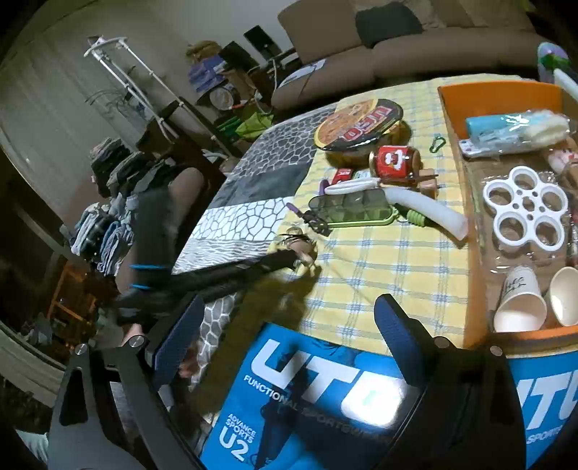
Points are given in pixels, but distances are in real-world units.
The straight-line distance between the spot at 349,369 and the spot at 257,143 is 68.2cm.
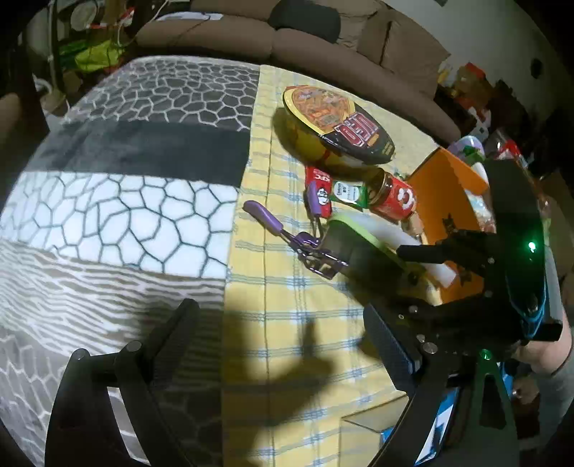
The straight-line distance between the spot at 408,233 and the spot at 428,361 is 23.0cm.
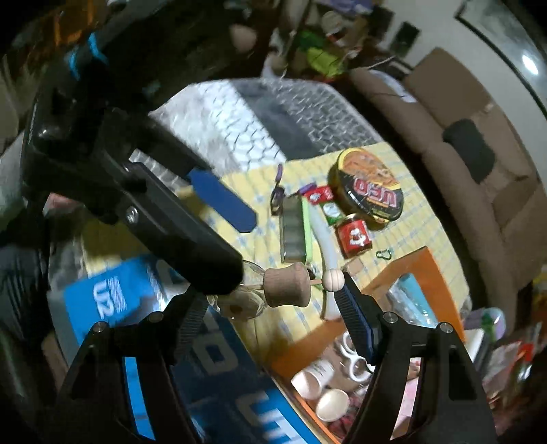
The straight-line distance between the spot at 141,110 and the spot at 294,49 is 161.5cm.
